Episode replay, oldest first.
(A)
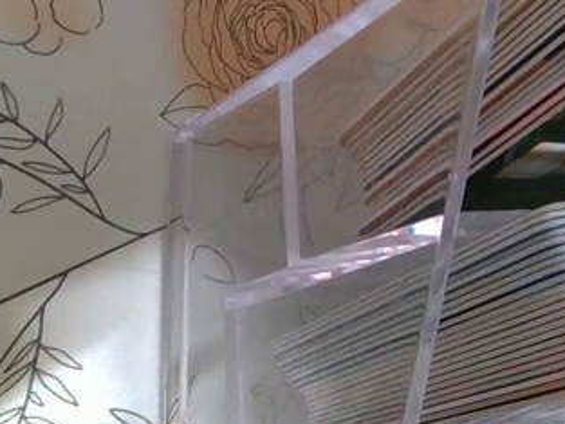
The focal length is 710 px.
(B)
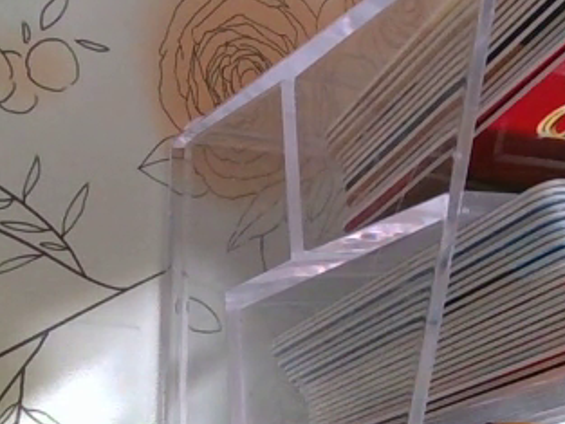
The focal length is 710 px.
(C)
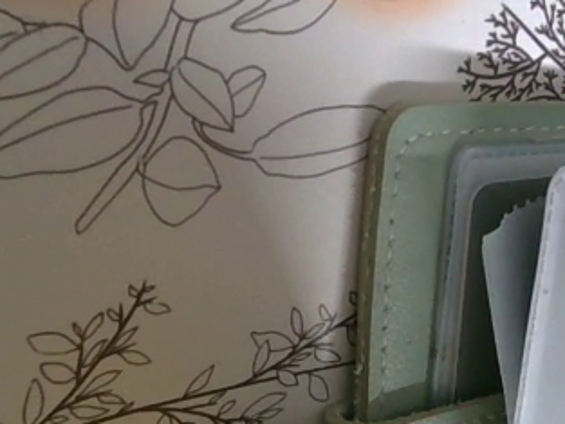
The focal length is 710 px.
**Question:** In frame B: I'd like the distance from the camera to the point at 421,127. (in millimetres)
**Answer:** It's about 87 millimetres away.

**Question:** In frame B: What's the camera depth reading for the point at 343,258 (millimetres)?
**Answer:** 92 millimetres from the camera.

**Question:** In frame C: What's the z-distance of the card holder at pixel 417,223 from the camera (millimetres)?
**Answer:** The depth is 92 millimetres.

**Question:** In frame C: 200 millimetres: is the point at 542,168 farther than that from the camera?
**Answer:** no

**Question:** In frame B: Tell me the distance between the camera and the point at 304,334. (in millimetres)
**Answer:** About 102 millimetres from the camera.

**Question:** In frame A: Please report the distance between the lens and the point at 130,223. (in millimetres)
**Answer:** Maybe 116 millimetres.

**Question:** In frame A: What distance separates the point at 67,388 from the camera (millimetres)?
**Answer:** 111 millimetres, roughly.

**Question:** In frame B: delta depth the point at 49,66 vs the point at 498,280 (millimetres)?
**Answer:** It's 25 millimetres farther away.

